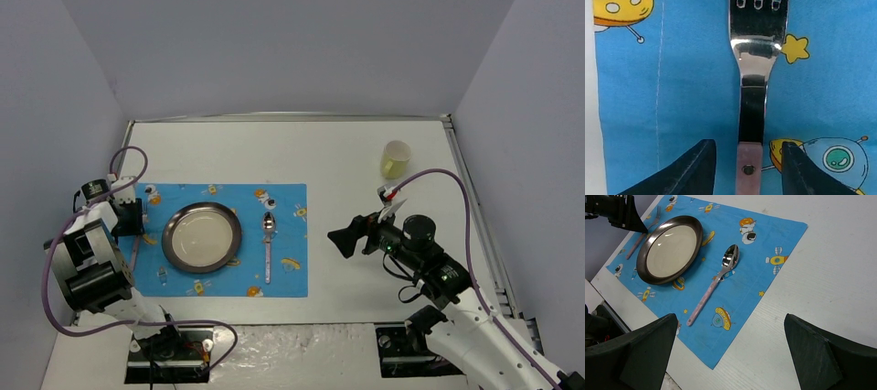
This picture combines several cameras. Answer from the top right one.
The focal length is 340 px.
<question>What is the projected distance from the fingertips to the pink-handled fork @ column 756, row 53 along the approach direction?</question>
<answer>2.3 cm.</answer>
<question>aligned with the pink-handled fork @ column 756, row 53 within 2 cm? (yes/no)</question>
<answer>No.</answer>
